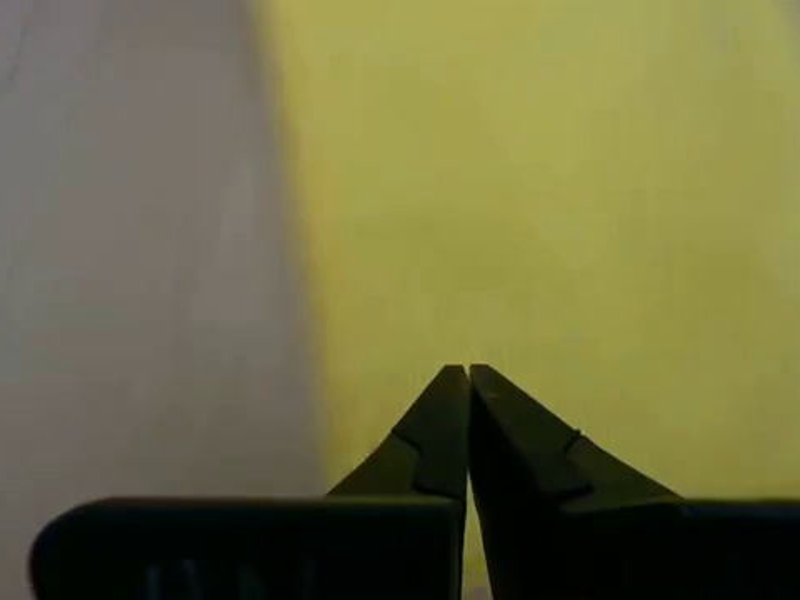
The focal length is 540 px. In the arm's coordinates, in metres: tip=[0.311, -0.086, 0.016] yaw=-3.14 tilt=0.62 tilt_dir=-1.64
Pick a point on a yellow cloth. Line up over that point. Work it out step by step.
Yellow cloth: at (590, 184)
Spot straight below the gripper: (446, 410)
Gap right in the picture ≈ 0.042 m
Gap up in the picture ≈ 0.063 m
Picture right, in the arm's axes = (cos(yaw), sin(yaw)) = (cos(-3.14), sin(-3.14)) = (-1.000, -0.002)
Picture up, in the arm's axes = (-sin(yaw), cos(yaw)) = (0.002, -1.000)
Move = gap right * picture right + gap up * picture up = 0.042 * (-1.000, -0.002) + 0.063 * (0.002, -1.000) = (-0.042, -0.063) m
Target = tip + move = (0.311, -0.086) + (-0.042, -0.063) = (0.269, -0.149) m
Length of the move = sqrt((-0.042)^2 + (-0.063)^2) = 0.076 m
Lined up before moving (within 0.02 m)? 0.076 >= 0.02, so no
